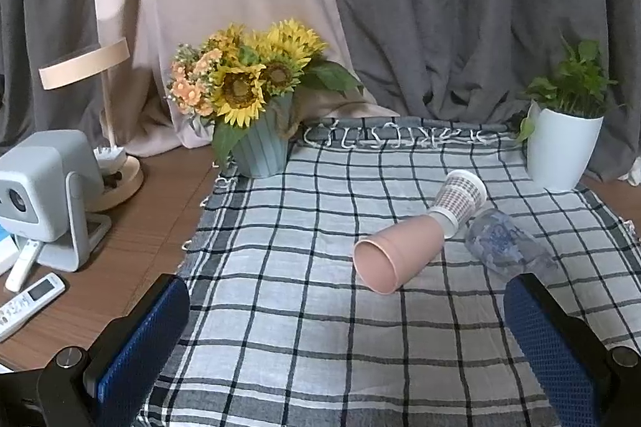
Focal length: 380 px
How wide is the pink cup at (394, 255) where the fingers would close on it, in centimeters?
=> Approximately 6.8cm.
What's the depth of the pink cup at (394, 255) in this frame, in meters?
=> Approximately 0.423m.
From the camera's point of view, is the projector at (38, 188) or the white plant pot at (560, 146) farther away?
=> The white plant pot.
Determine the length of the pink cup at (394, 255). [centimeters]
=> Approximately 12.1cm.
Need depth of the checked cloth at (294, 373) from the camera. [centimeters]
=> Approximately 35.6cm.
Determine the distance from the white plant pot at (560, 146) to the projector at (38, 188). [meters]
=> Approximately 0.806m.
